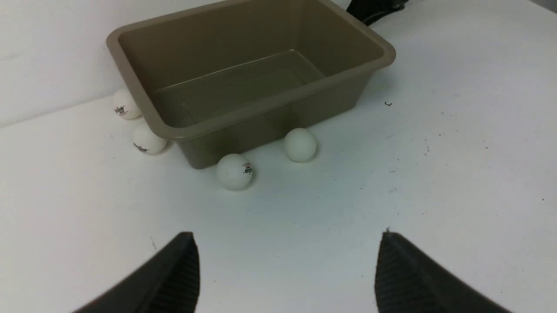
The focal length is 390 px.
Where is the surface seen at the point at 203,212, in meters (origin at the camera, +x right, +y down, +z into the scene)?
(-0.084, 0.056, 0.431)

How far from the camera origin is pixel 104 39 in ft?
1.661

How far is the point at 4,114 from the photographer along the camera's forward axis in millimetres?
502

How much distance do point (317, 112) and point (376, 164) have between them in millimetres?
98

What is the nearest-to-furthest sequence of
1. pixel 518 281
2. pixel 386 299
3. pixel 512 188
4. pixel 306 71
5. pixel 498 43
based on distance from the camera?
pixel 386 299 < pixel 518 281 < pixel 512 188 < pixel 306 71 < pixel 498 43

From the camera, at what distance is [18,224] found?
41.4 centimetres

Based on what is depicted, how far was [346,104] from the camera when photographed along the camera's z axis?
0.520 m

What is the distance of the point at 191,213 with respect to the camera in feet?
1.408

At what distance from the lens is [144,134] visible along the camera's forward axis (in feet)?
1.513

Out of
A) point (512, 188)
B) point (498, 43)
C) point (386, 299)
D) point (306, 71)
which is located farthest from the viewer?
point (498, 43)

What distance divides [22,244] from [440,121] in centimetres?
52.3

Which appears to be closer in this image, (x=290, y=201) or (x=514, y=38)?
(x=290, y=201)

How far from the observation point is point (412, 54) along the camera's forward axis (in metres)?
0.661

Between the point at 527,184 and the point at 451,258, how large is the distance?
159 mm

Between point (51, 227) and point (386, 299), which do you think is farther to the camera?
point (51, 227)

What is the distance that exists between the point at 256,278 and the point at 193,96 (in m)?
0.293

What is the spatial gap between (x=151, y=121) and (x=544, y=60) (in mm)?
643

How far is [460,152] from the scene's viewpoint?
0.506 m

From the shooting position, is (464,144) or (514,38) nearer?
(464,144)

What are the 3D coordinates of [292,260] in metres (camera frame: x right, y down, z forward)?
(0.012, 0.100, 0.395)

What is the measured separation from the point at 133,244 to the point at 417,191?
32.0 cm

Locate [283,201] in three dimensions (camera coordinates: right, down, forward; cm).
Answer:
(0.4, 4.6, 44.4)

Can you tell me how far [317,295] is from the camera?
371 millimetres
